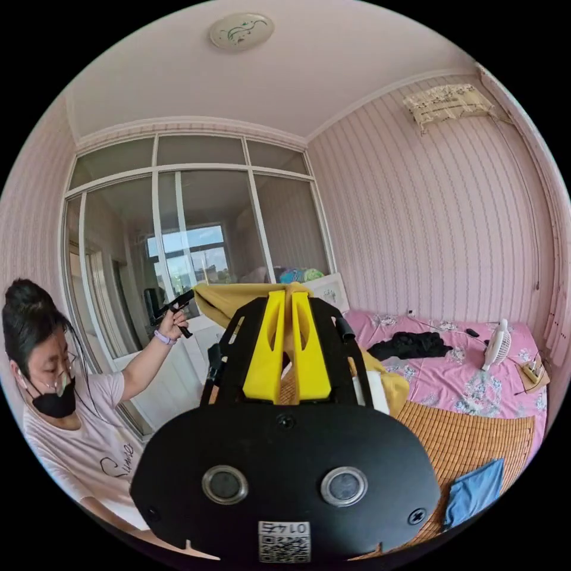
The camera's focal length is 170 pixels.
Q: Compare the depth of the surface at (304, 417) and the surface at (405, 305); which is closer to the camera?
A: The surface at (304, 417)
Q: The surface at (324, 269): how much farther than the surface at (428, 344)? Round it.
A: 1.2 metres
Q: I need the depth offset of the surface at (397, 306) relative to the surface at (181, 180), please. Round it.
A: 0.4 metres
